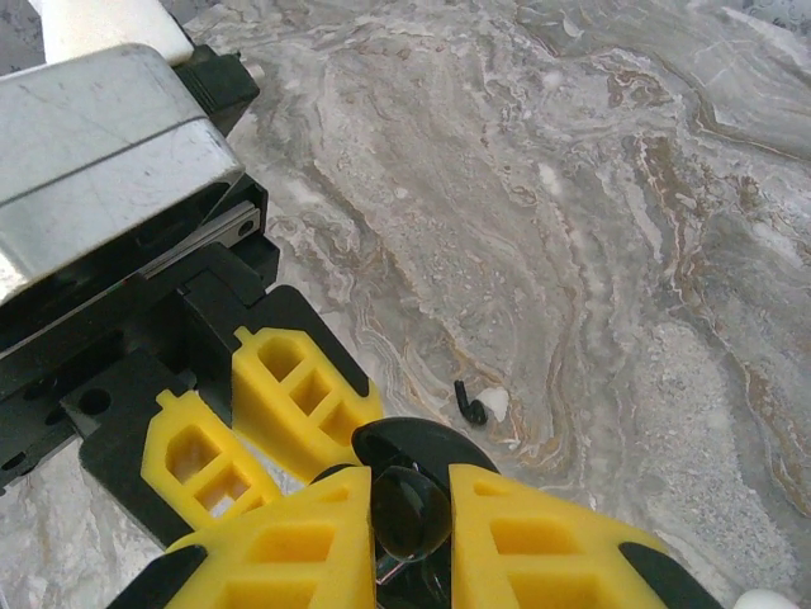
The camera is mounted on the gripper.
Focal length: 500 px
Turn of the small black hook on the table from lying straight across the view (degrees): 55°
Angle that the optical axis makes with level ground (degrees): 62°
